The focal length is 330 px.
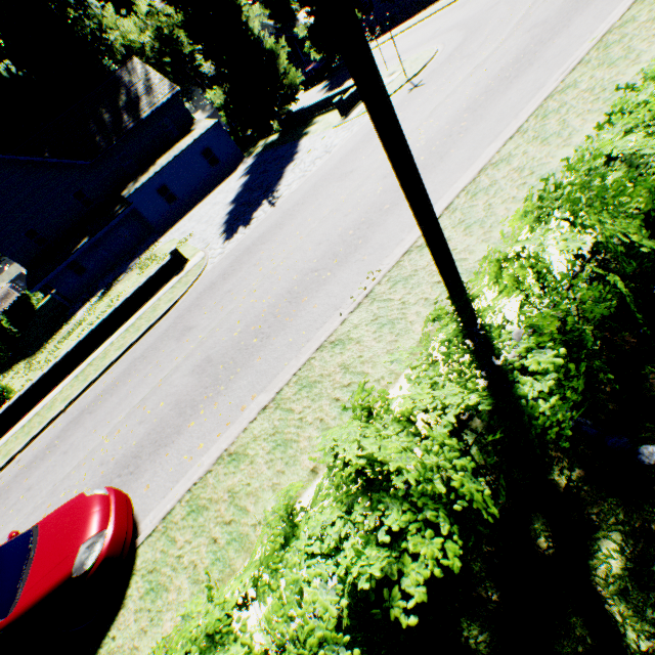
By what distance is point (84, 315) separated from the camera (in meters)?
22.3

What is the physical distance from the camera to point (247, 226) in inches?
579

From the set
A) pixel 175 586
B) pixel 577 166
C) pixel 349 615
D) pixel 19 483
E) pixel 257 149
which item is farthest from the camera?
pixel 257 149

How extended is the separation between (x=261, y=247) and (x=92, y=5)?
130 feet

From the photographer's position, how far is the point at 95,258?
30.4m

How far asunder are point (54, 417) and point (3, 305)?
265 ft

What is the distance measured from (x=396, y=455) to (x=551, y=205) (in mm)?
2879

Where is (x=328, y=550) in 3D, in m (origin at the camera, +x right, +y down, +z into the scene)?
(0.01, 2.24, 3.30)

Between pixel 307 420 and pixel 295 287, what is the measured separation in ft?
14.0

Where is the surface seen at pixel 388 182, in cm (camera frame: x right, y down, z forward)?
(181, -430, 972)

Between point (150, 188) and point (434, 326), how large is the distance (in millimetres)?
29449

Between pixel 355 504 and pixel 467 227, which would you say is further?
pixel 467 227

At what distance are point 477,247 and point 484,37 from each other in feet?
46.8

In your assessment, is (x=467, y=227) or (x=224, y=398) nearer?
(x=467, y=227)

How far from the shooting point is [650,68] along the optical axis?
12.9 feet

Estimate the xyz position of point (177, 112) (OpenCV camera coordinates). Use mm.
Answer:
(-13928, -20012, 30422)

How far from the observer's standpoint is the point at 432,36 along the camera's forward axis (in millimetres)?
19922

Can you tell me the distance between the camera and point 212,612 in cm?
236

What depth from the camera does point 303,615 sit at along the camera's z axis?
191 centimetres

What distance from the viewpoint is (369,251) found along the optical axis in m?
7.81

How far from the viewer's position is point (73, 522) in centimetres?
536

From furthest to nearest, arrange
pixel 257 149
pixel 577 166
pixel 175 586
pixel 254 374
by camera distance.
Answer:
pixel 257 149, pixel 254 374, pixel 175 586, pixel 577 166

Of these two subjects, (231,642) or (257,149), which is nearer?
(231,642)
